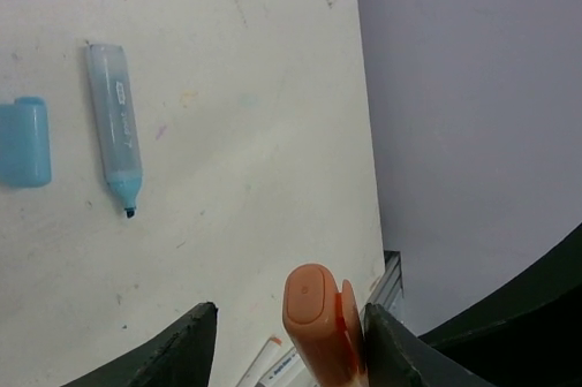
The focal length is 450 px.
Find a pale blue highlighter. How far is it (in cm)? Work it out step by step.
Position in the image: (107, 60)
Opposite edges: (104, 44), (129, 217)
Span in the image = √((129 − 104)² + (217 − 44)²) = 175 px
Physical span ≈ 10.3 cm
Depth = focal length × physical span / span in the image = 450 × 10.3 / 175 = 26.5 cm
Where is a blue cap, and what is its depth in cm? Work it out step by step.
Position in the image: (20, 123)
Opposite edges: (18, 99), (24, 187)
Span in the image = √((24 − 18)² + (187 − 99)²) = 88 px
Physical span ≈ 4.2 cm
Depth = focal length × physical span / span in the image = 450 × 4.2 / 88 = 21.5 cm
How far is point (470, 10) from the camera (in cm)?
57.2
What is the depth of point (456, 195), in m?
0.703
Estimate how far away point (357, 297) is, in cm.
66.6
